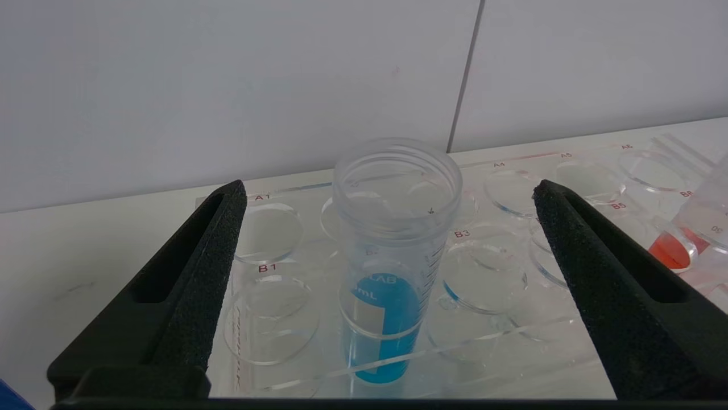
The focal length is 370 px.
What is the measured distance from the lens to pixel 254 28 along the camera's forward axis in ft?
0.679

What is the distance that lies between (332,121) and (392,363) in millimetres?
179

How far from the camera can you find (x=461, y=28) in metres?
0.239

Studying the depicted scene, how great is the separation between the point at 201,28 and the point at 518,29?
0.670 ft

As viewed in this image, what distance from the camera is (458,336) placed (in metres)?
0.189

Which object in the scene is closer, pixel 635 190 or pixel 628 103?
pixel 635 190

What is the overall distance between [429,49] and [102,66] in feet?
0.639

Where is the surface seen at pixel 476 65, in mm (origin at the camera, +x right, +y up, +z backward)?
(83, 98, -262)

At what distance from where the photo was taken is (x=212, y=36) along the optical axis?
0.668 ft

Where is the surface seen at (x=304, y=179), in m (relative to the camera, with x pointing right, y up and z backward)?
(-0.042, 0.017, -0.276)

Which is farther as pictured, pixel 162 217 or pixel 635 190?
pixel 162 217

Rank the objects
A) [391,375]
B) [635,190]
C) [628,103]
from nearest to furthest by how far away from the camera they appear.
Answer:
[391,375] < [635,190] < [628,103]

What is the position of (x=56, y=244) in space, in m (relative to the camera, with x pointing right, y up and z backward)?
(-0.187, -0.026, -0.223)

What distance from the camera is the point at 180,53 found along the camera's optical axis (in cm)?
20.5

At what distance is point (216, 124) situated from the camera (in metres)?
0.240

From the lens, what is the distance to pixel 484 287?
0.675ft

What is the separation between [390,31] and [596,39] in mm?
167

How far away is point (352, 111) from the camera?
0.260m

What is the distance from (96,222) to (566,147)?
380 mm

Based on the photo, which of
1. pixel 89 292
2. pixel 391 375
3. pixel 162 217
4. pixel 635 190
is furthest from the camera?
pixel 162 217

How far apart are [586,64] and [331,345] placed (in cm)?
28.5

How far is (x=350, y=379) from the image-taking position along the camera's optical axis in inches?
6.54

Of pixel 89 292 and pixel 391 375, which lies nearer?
pixel 391 375
